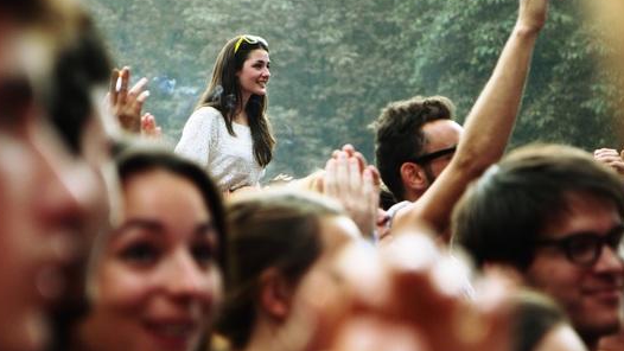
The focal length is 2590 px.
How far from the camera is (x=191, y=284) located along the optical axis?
17.4 ft

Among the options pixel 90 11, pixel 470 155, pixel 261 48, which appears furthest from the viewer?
pixel 261 48

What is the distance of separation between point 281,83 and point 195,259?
73.8 m

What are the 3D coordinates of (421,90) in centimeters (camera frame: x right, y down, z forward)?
(318, -246, 7531)

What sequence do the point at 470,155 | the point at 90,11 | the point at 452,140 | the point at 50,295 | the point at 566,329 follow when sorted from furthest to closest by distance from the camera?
1. the point at 452,140
2. the point at 470,155
3. the point at 566,329
4. the point at 90,11
5. the point at 50,295

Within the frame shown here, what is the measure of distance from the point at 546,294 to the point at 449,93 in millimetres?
64580

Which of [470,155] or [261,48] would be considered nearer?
[470,155]

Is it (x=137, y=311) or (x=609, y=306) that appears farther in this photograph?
(x=609, y=306)

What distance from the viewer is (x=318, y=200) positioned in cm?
648

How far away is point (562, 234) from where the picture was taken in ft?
22.3

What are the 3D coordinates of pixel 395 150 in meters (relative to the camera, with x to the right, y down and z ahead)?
(0.36, -0.11, 11.24)

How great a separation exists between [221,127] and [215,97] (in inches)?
23.5

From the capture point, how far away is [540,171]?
706 centimetres

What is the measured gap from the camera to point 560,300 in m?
6.72

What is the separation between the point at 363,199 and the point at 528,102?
61.1 meters

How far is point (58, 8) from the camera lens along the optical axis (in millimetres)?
2532

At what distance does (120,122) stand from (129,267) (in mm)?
3537

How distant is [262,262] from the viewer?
20.4 ft

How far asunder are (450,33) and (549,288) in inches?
2650

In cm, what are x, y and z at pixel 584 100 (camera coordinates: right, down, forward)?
(705, -195, 6727)

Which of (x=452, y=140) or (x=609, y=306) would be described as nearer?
(x=609, y=306)

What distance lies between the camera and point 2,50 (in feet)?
7.75

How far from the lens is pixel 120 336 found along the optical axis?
534cm
